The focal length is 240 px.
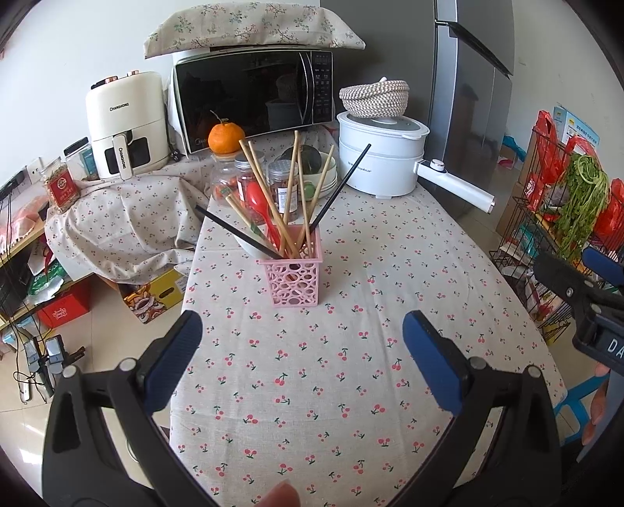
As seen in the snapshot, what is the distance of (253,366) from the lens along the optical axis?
0.280 m

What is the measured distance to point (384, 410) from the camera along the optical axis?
226 mm

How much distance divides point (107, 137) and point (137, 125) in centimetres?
8.7

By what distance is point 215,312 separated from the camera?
34.3 centimetres

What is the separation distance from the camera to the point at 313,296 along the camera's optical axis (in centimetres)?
33.9

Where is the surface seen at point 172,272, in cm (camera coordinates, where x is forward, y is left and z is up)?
(65.3, 39.0, -8.2)

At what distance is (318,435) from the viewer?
20.9cm

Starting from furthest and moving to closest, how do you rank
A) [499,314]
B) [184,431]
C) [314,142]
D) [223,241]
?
[314,142] > [223,241] > [499,314] > [184,431]

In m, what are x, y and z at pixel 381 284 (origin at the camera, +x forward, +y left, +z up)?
(0.377, -0.132, -0.065)

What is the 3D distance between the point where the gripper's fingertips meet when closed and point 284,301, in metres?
0.220

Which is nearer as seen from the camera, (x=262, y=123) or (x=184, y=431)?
(x=184, y=431)

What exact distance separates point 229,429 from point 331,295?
246 mm

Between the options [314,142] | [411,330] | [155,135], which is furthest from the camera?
[314,142]

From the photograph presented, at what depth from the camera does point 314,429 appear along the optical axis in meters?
0.214

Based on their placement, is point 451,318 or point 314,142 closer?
point 451,318

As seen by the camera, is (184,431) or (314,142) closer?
(184,431)

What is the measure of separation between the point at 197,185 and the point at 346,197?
411 millimetres

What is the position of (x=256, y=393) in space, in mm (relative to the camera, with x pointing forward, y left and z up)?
(251, 55, -182)

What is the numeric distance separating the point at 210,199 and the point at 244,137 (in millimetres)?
191

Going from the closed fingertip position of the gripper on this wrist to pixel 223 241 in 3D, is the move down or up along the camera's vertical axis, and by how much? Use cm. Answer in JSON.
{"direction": "up", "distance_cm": 4.2}

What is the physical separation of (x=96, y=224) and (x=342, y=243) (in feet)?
2.072

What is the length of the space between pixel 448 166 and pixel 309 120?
0.465 m

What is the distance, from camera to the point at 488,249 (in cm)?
86.0

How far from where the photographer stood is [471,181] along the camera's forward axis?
2.742 ft

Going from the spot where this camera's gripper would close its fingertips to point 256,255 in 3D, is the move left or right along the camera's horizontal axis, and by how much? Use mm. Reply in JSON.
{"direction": "left", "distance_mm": 52}

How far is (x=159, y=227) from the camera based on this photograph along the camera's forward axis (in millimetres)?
593

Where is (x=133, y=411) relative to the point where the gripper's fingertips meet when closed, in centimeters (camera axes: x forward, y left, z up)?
(-8.8, 4.7, -1.2)
